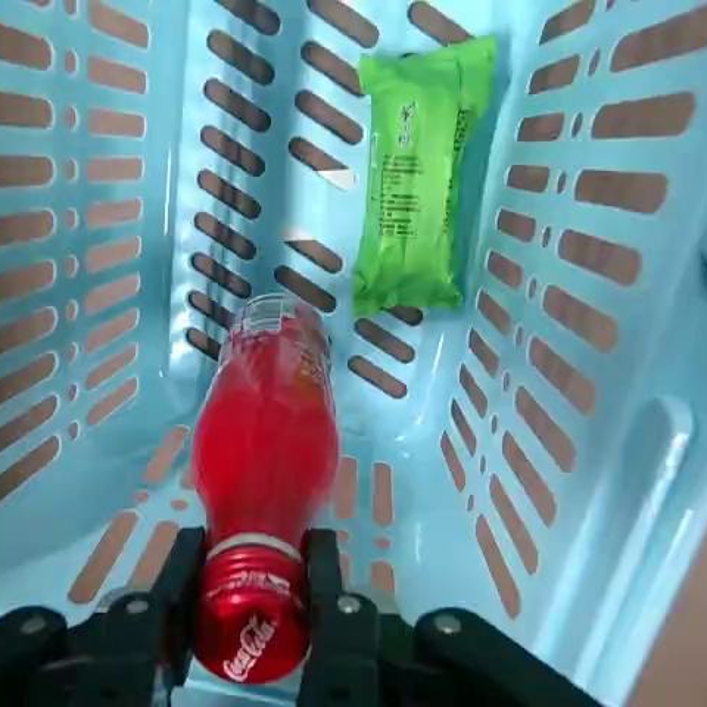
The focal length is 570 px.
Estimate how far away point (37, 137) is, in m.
0.199
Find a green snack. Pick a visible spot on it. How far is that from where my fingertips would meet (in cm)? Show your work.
Where the fingertips would meet: at (259, 555), depth ≈ 15.6 cm
Green snack: at (424, 176), depth ≈ 25.0 cm
Ahead = object depth - fingertip depth = 25.0 - 15.6 = 9.4 cm
Right of the fingertips ≈ 6.7 cm
Down from the fingertips ≈ -13.4 cm
Straight-line distance = sqrt(ahead^2 + right^2 + down^2) = sqrt(9.4^2 + 6.7^2 + (-13.4)^2) = 17.7 cm
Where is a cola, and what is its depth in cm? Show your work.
Position in the image: (261, 427)
Edges: (195, 477), (325, 499)
Size in pixels = sqrt((325 - 195)^2 + (499 - 477)^2) = 132 px
Real size ≈ 3.7 cm
Distance = focal length * real size / size in pixels = 570 * 3.7 / 132 = 16.0 cm
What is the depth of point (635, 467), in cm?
14.2
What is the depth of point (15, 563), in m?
0.214
